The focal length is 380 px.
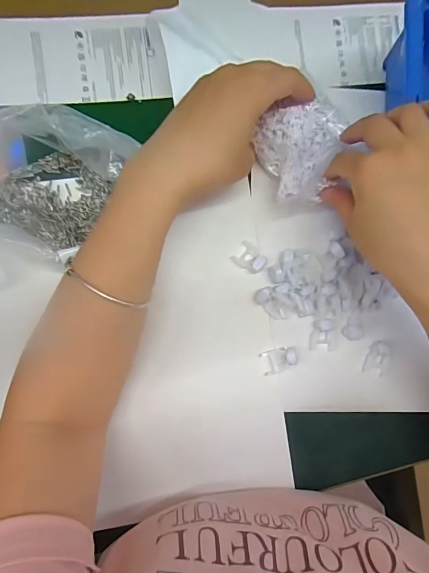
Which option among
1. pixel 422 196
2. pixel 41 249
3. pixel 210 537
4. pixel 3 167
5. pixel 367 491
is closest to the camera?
pixel 210 537

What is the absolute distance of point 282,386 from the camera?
0.331 m

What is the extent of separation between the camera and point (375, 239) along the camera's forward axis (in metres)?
0.273

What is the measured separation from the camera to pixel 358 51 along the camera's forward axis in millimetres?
413

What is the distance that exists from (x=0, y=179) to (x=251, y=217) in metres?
0.223

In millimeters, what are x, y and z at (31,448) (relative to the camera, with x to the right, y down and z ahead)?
(-117, 106, 228)

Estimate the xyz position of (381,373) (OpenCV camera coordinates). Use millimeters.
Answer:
(157, 86, 343)

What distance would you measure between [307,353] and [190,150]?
0.645 ft

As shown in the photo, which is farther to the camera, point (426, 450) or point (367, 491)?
point (367, 491)

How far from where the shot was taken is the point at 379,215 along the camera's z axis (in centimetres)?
26.7

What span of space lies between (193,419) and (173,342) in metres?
0.071

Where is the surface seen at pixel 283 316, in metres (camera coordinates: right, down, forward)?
(0.063, 0.032, 0.343)

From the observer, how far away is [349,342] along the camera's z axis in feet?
1.133

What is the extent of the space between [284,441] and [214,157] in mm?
242

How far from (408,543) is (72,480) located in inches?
9.55

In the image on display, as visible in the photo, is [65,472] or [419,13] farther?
[419,13]

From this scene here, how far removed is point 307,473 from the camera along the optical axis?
1.056 ft

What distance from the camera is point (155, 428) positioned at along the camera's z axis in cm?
31.2

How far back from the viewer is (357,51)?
0.413 metres

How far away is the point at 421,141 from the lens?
0.875 ft

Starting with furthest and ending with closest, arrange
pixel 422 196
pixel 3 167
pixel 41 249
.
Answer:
pixel 3 167, pixel 41 249, pixel 422 196

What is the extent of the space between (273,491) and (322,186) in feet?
0.886

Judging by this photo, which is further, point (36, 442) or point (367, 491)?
point (367, 491)
